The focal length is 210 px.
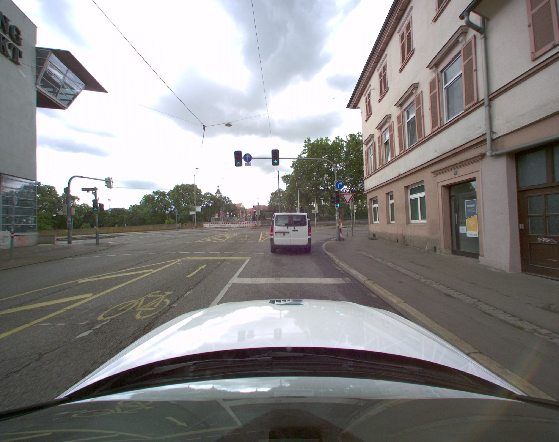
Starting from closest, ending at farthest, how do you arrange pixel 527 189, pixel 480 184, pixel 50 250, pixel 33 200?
pixel 527 189, pixel 480 184, pixel 50 250, pixel 33 200

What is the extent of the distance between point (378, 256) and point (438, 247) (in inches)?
93.6

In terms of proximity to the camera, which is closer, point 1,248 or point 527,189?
point 527,189

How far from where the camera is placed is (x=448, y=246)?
7.68 meters

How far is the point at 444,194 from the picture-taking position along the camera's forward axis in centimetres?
773

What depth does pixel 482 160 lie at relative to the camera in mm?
6032

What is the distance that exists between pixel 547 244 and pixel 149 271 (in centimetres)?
1027

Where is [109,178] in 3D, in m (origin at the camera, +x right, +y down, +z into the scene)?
(-19.94, -4.68, 23.91)

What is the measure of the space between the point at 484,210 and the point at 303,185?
1326 inches

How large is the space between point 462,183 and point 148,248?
1501 cm

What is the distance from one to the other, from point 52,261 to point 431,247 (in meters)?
16.0

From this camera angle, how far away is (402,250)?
354 inches

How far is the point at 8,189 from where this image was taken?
1373 centimetres

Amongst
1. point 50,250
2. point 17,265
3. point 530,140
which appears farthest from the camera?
point 50,250

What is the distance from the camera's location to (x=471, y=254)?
22.4ft

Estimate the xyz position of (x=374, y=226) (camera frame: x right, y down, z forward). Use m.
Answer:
(6.35, 0.48, 14.63)

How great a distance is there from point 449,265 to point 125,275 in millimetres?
9293

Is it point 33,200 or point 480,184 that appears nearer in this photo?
point 480,184

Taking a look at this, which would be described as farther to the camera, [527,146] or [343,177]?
[343,177]

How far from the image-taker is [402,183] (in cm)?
1054

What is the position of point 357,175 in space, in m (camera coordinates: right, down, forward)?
(13.36, -8.00, 38.00)

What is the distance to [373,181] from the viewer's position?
14.3 meters

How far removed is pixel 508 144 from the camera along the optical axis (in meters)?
5.35
